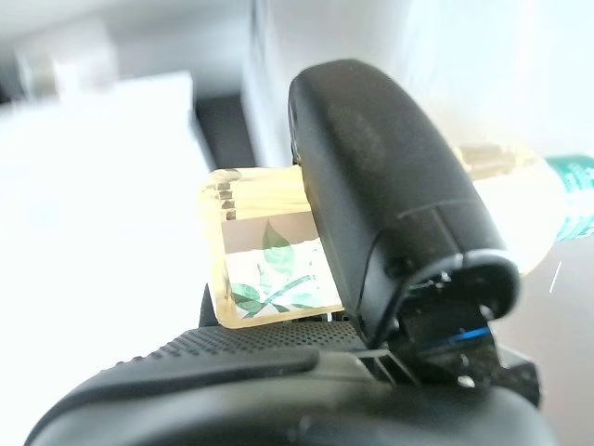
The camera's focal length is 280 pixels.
The depth of the spot at (212,141) is 36 cm.
